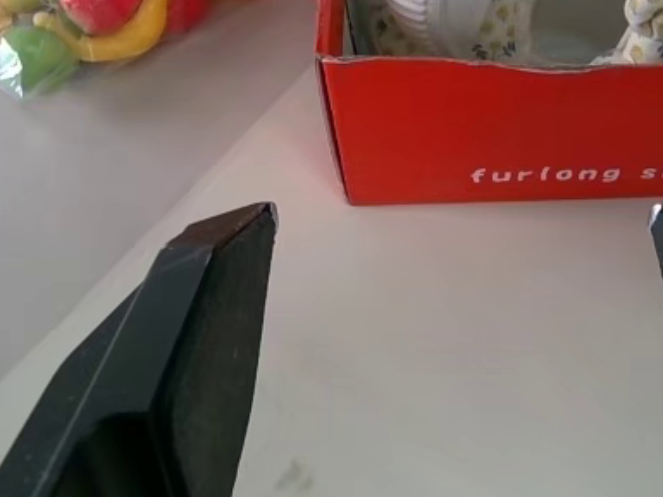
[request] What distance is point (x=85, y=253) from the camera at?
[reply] 27.7 cm.
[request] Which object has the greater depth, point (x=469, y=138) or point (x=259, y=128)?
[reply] Point (x=259, y=128).
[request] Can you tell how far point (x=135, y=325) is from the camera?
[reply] 7.2 cm.
